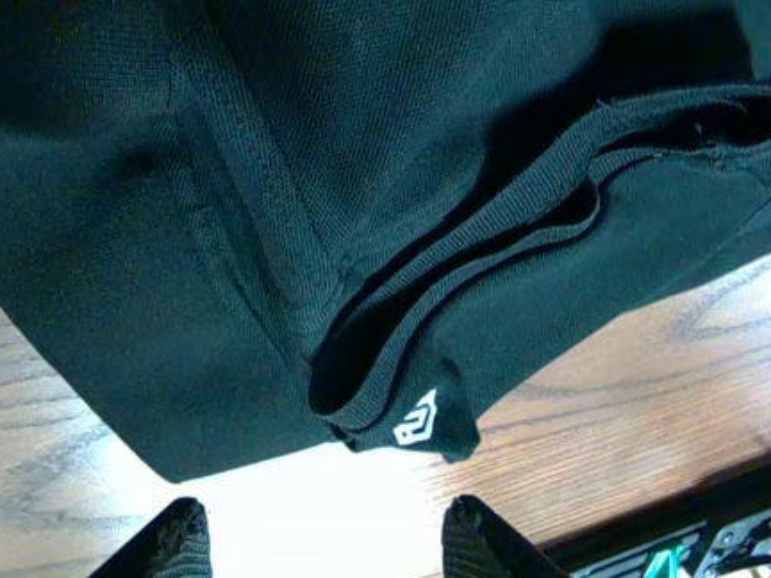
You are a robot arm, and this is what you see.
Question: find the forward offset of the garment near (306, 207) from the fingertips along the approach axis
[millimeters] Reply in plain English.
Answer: Depth-wise, along the approach, the garment near (306, 207) lies in front of the fingers by 59 millimeters.

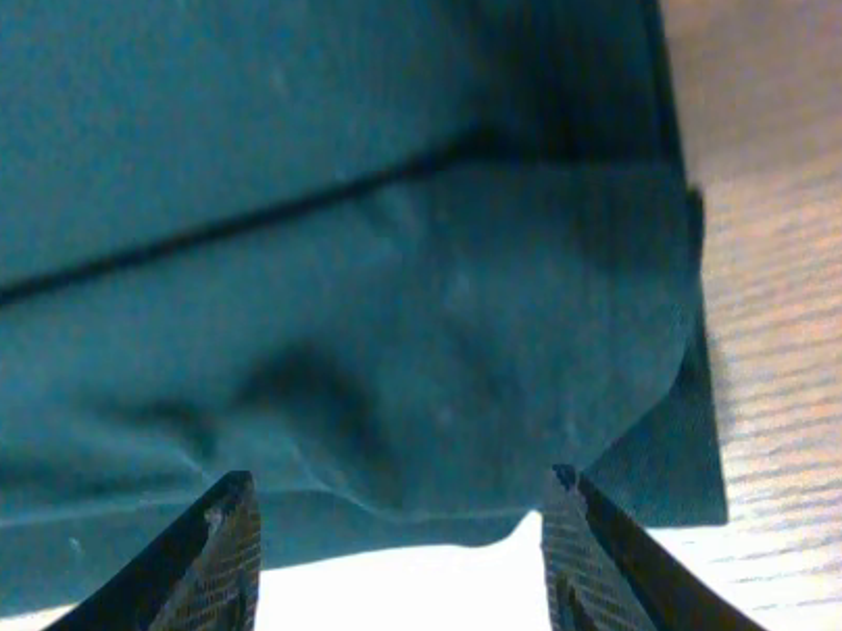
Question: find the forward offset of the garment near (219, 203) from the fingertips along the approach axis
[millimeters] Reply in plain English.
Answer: Depth-wise, along the approach, the garment near (219, 203) lies in front of the fingers by 99 millimeters.

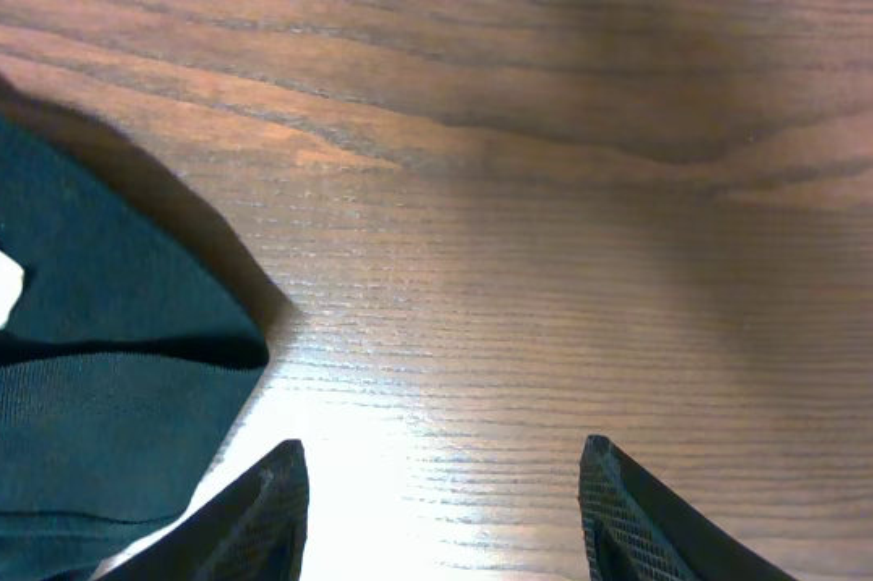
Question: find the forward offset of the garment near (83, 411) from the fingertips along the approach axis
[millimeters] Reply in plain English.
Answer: Depth-wise, along the approach, the garment near (83, 411) lies in front of the fingers by 66 millimeters.

